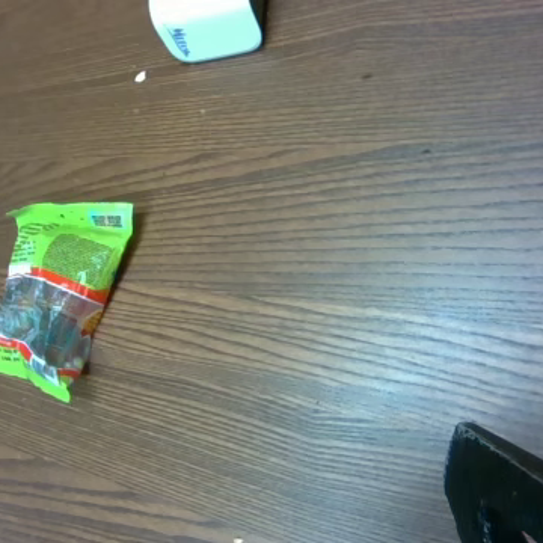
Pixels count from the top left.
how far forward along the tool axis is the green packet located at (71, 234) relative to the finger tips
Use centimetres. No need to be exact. roughly 33 cm
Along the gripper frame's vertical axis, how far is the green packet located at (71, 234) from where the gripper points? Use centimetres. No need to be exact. 8 cm down
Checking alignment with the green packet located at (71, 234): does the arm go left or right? left
